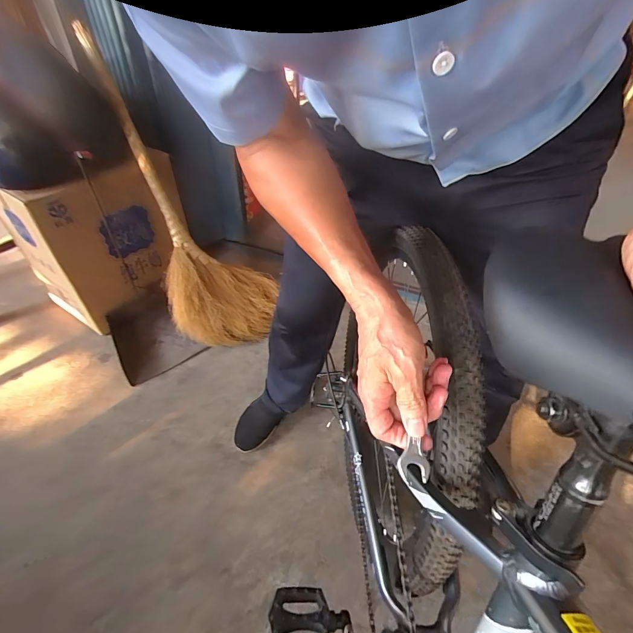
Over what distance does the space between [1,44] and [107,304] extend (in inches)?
27.85

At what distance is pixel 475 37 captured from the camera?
0.18m

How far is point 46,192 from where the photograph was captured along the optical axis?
84.6 centimetres

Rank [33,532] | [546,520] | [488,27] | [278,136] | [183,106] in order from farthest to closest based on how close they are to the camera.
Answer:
[183,106], [33,532], [278,136], [546,520], [488,27]

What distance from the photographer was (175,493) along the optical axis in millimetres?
780

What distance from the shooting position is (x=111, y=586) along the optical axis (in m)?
0.65

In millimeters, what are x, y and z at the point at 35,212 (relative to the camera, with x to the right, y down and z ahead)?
(-685, -254, 854)

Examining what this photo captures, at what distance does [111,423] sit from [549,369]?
38.78 inches

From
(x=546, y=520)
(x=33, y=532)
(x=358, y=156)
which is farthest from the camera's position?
(x=33, y=532)

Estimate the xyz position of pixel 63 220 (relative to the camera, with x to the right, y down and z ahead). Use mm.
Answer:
(-670, -255, 926)

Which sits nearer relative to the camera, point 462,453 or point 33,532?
point 462,453

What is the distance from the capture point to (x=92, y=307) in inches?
41.84

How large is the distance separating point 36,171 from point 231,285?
537 millimetres

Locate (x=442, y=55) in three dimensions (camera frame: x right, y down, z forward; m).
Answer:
(0.067, -0.140, 0.188)

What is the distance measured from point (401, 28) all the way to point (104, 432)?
1.00 meters

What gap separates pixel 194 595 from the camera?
65.1cm

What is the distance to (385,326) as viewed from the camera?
0.30 meters

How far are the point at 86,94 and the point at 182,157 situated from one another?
1.235ft

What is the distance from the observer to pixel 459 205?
0.45m

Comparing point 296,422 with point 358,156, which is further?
point 296,422

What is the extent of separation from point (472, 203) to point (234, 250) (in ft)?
3.80

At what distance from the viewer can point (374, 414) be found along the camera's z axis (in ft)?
1.00

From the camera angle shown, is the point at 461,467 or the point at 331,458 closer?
the point at 461,467
